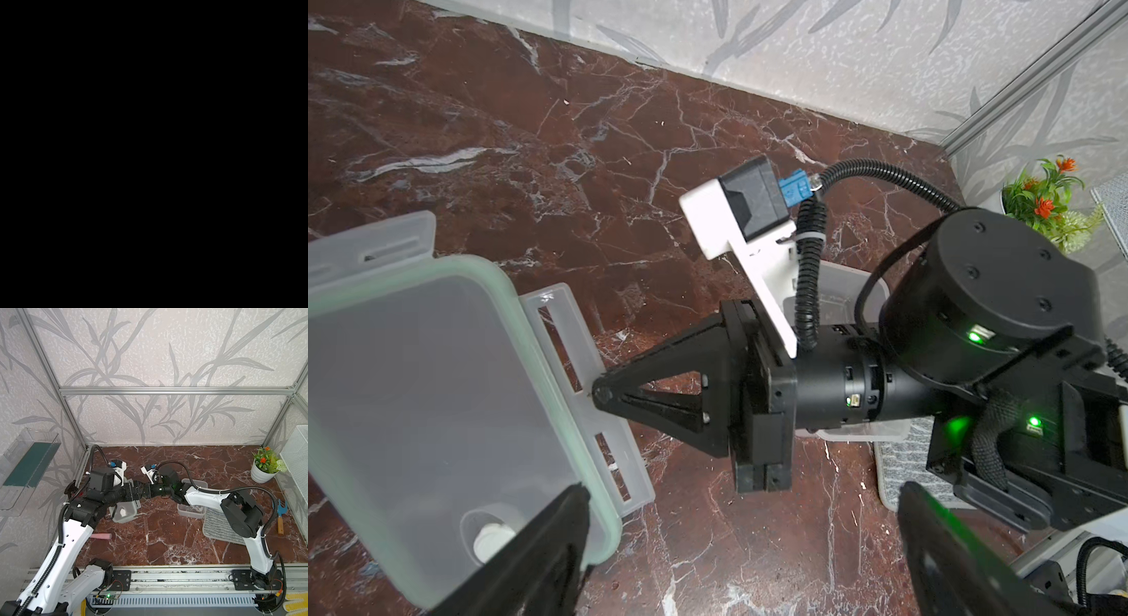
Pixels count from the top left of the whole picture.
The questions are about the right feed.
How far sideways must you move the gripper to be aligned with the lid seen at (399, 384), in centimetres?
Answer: 15.7 cm to the left
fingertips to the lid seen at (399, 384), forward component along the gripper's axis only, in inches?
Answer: 2.5 in
